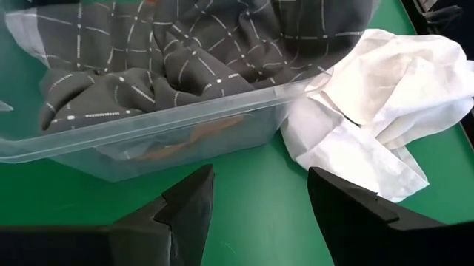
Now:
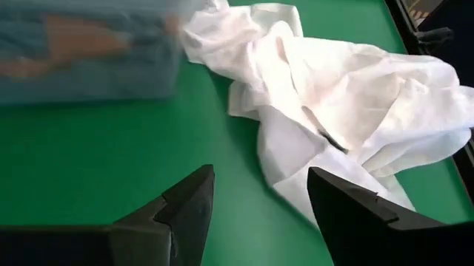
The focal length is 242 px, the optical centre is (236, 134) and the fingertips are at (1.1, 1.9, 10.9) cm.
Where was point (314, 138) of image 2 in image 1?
[331, 114]
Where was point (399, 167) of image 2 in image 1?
[410, 138]
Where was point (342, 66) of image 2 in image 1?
[353, 51]
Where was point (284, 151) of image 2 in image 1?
[305, 127]
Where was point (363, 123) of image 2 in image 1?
[373, 100]
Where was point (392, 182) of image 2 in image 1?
[404, 153]
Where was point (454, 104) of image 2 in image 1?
[456, 77]
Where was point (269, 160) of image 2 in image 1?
[292, 136]
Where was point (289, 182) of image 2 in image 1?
[310, 154]
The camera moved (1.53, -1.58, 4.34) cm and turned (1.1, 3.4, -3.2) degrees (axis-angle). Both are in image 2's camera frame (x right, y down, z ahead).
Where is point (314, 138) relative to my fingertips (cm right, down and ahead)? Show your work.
In image 1: (331, 114)
Lens distortion: small
Corrected for the turn = (331, 114) rotated by (-1.1, -3.4, 3.2) degrees = (316, 124)
Parallax in y = 124 − 138 = -14 px
Pixels from centre = 124 − 134 = -10 px
Depth = (focal length × move down − pixels from centre × move ahead) ÷ parallax = (242 × (-1.58) − (-10) × 4.34) ÷ (-14) = (-382.36 − (-43.4)) ÷ (-14) = -338.96 ÷ (-14) = 24.2 cm
Right of the camera = (x − centre x) × depth ÷ focal length = (314 − 236) × 24.2 ÷ 242 = 7.8 cm
Down from the camera = (y − centre y) × depth ÷ focal length = (138 − 134) × 24.2 ÷ 242 = 0.4 cm
From the fingertips = (right, down, depth) − fingertips = (7.8, 0.4, 24.2) − (1.1, 1.9, 10.9) = (6.7, -1.5, 13.3) cm
Between the fingers? no
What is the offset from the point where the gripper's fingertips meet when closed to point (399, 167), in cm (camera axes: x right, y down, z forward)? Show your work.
In image 1: (410, 138)
Lens distortion: small
Corrected for the turn = (410, 138) rotated by (-1.1, -3.4, 3.2) degrees = (389, 151)
Parallax in y = 151 − 167 = -16 px
Pixels from centre = 151 − 134 = 17 px
Depth = (focal length × move down − pixels from centre × move ahead) ÷ parallax = (242 × (-1.58) − 17 × 4.34) ÷ (-16) = (-382.36 − 73.78) ÷ (-16) = -456.14 ÷ (-16) = 28.5 cm
Right of the camera ≈ 19.5 cm
Down from the camera ≈ 4.0 cm
From the fingertips = (right, down, depth) − fingertips = (19.5, 4.0, 28.5) − (1.1, 1.9, 10.9) = (18.4, 2.1, 17.6) cm
Between the fingers? no
